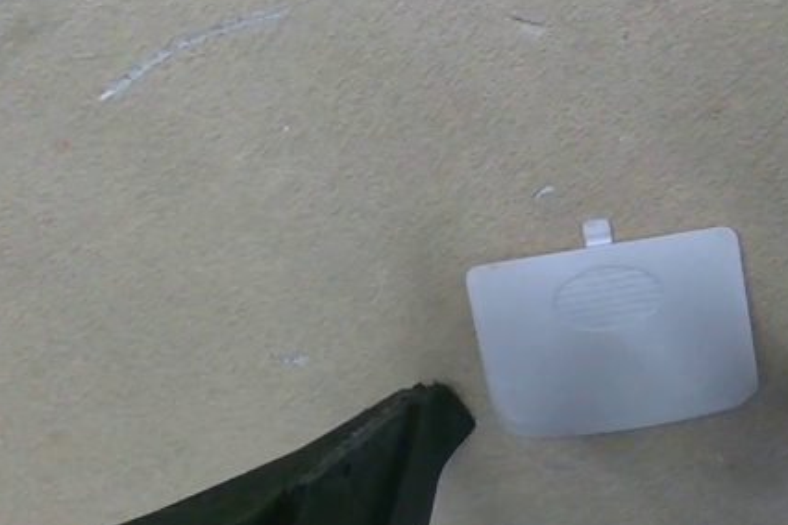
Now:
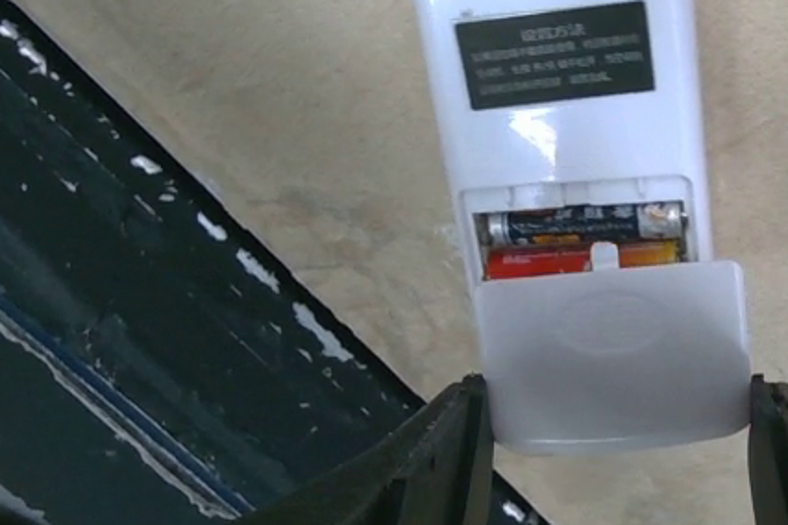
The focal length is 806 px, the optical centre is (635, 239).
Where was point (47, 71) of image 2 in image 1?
out of view
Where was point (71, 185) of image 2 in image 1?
out of view
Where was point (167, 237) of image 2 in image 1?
out of view
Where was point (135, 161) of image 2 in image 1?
out of view
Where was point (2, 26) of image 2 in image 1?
out of view
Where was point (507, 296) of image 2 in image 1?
moved
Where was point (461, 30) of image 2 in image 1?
out of view
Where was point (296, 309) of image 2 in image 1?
out of view
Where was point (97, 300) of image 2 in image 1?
out of view
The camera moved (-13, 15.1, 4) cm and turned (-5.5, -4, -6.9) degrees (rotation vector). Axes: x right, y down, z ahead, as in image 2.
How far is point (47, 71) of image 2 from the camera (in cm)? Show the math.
Same point in image 1: out of view, so can't triangulate
Depth ≈ 18.2 cm
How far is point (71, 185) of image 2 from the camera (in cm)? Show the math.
Same point in image 1: out of view, so can't triangulate
Depth ≈ 19.1 cm
